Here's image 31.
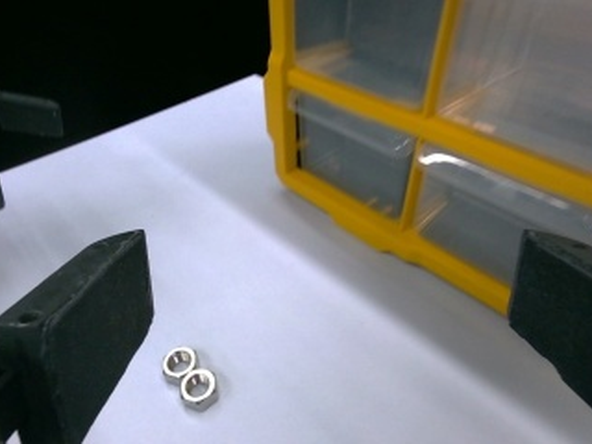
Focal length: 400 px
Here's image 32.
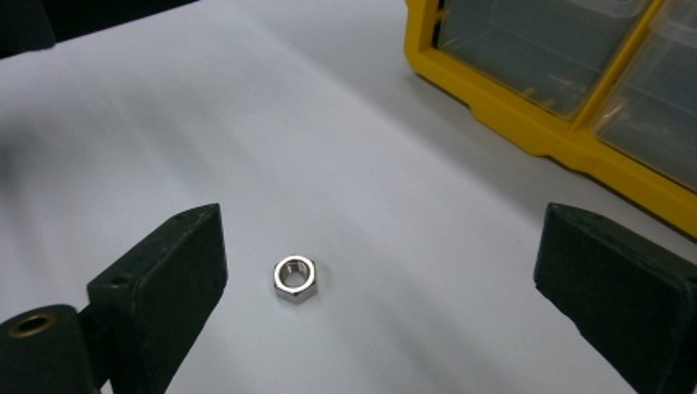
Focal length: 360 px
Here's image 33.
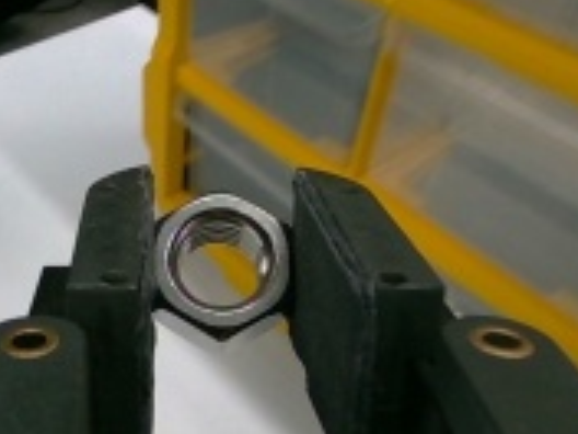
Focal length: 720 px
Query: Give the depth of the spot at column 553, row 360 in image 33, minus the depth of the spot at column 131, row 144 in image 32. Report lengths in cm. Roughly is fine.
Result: -18
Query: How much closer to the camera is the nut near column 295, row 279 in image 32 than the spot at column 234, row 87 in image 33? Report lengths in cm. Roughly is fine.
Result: 18
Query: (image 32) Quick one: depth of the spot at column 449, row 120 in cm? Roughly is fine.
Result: 26
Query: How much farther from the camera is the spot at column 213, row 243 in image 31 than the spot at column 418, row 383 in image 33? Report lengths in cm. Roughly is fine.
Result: 27
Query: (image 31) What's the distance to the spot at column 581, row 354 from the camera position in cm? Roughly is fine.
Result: 8
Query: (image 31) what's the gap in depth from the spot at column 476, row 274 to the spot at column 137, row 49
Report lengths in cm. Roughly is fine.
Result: 96
